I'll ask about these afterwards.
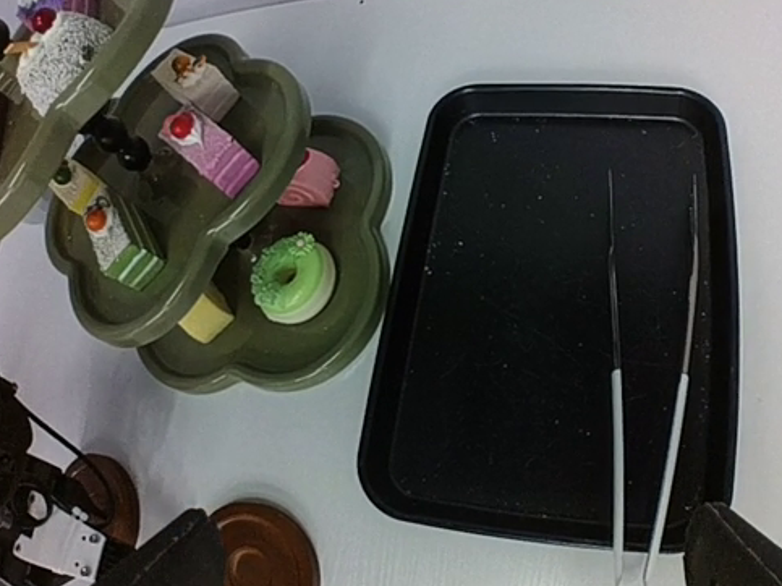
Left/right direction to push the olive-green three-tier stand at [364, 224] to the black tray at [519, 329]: right.
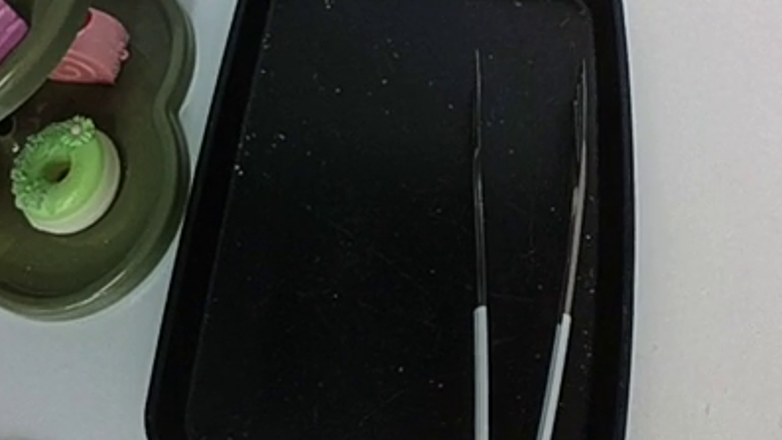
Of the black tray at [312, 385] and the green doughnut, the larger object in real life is the black tray.
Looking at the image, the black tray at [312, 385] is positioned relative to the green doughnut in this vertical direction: down.
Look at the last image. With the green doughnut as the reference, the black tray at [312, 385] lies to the right in the picture.
